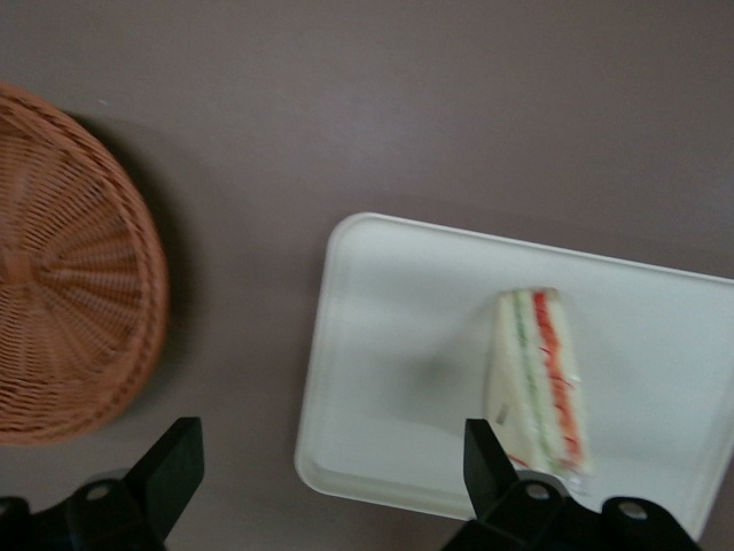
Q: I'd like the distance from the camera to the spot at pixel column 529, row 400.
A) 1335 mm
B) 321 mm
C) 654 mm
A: B
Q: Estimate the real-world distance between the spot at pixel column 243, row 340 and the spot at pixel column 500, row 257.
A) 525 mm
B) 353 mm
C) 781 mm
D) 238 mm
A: D
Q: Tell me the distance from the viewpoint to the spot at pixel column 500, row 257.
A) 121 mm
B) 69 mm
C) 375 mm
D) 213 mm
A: C
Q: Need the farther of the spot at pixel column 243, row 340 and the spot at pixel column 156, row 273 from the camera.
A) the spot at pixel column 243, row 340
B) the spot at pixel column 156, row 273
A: A
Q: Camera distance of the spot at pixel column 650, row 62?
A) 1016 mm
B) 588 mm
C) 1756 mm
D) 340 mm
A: D
